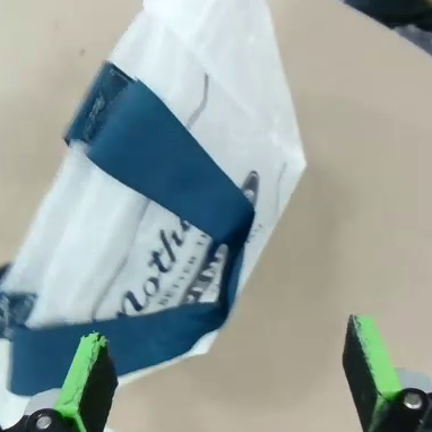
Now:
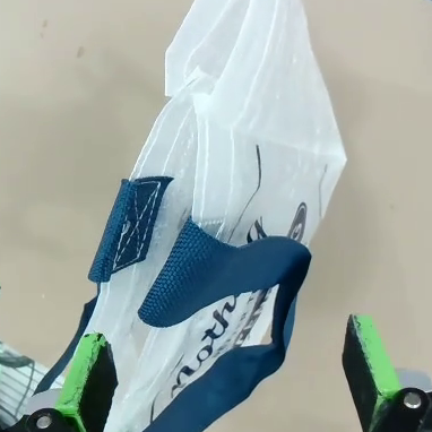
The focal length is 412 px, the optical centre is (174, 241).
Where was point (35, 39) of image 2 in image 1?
[54, 40]
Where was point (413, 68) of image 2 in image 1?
[383, 97]
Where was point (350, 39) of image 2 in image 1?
[329, 68]
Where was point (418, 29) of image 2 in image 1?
[391, 64]
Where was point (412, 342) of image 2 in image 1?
hidden
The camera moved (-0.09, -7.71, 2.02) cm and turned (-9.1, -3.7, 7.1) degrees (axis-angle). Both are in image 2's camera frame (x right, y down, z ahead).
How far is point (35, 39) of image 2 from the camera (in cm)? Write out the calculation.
Match in image 1: (54, 40)
Lens distortion: too large to triangulate
Depth: about 40.8 cm
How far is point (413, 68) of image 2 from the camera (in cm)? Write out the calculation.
Match in image 1: (383, 97)
Lens distortion: too large to triangulate
Depth: about 31.5 cm
